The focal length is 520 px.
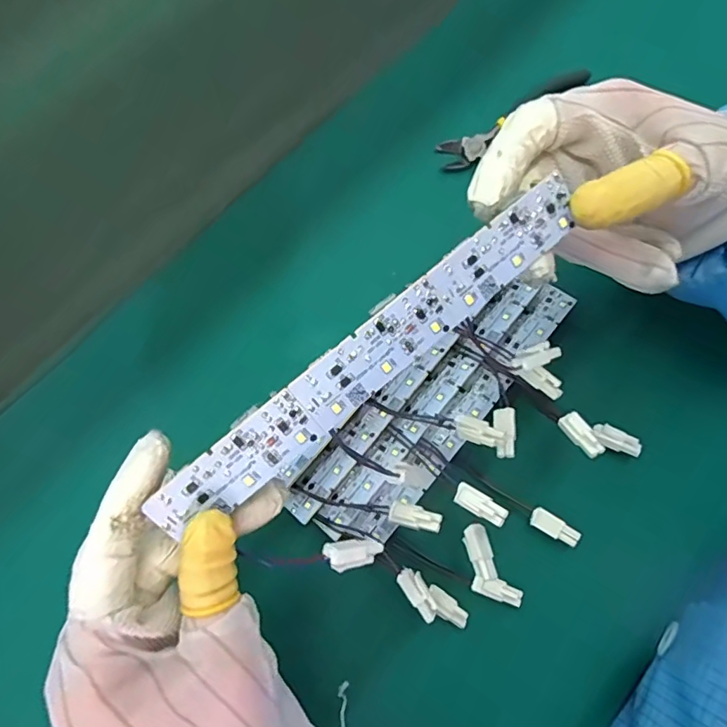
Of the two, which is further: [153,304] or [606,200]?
[153,304]

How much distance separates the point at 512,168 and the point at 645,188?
48mm

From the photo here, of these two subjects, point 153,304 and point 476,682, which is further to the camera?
point 153,304

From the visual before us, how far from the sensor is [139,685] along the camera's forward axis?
166 millimetres

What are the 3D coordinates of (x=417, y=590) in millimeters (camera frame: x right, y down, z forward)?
(27, 113, 261)

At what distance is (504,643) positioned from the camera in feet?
0.94

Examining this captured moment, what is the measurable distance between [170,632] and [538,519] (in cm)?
19.6

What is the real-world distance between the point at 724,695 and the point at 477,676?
0.388 ft

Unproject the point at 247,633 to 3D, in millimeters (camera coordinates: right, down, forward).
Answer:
(-40, 93, 180)

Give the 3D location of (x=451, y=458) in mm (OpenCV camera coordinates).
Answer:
(49, 53, 293)

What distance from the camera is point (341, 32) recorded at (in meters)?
0.46

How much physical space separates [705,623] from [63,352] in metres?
0.37

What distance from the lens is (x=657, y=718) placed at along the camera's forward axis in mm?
229

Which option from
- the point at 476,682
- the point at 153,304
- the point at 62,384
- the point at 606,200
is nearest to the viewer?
the point at 606,200

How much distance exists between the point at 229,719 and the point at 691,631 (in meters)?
0.21

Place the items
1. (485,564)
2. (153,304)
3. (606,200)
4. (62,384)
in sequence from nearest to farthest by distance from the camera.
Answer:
1. (606,200)
2. (485,564)
3. (62,384)
4. (153,304)

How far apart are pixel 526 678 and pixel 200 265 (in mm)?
319

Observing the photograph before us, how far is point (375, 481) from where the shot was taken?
0.29 meters

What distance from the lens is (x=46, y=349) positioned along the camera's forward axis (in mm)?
319

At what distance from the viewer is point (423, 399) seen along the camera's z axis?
0.30 m

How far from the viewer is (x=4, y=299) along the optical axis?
1.054 feet

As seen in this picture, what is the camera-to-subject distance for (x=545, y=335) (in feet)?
1.03

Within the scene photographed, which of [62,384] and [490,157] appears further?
[62,384]
